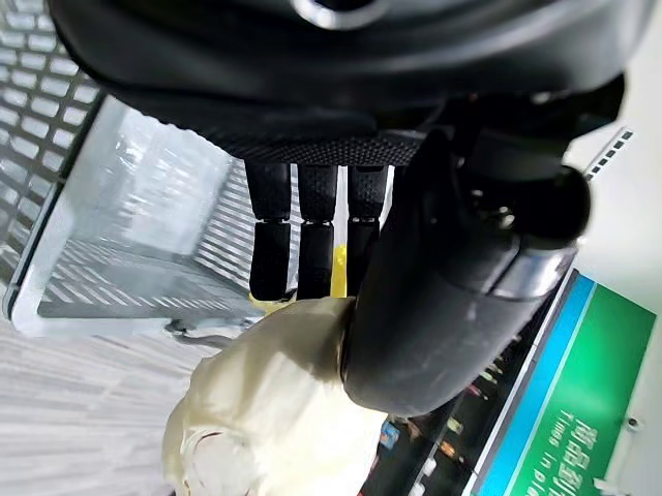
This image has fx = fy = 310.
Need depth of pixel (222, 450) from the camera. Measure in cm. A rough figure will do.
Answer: 8 cm
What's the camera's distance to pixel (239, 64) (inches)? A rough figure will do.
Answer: 2 in
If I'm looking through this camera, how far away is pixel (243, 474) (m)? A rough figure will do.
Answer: 0.08 m
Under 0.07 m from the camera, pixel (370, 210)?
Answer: Nope
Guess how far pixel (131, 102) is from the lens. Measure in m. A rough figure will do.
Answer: 0.06 m
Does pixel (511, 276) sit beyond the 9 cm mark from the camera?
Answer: Nope
